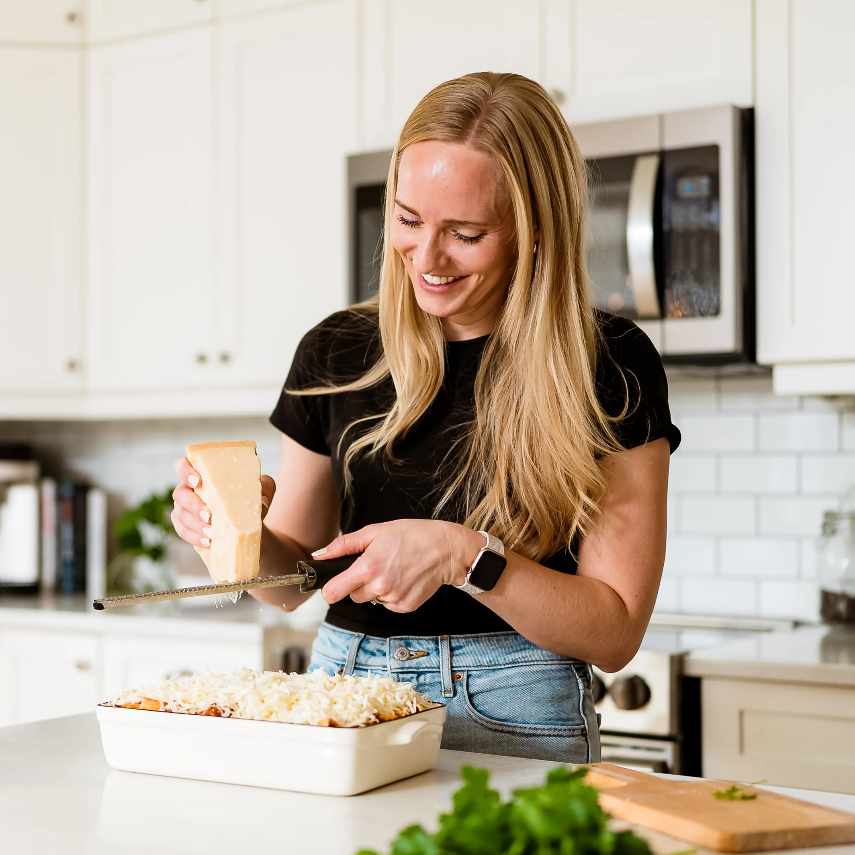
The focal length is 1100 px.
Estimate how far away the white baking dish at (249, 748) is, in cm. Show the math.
Edge pixels: (102, 748), (440, 748)
Real size ~ 29.6 cm
Apparent size = 440 - 102 = 338 px
Distance = focal length * real size / apparent size = 1100 * 29.6 / 338 = 96.3 cm
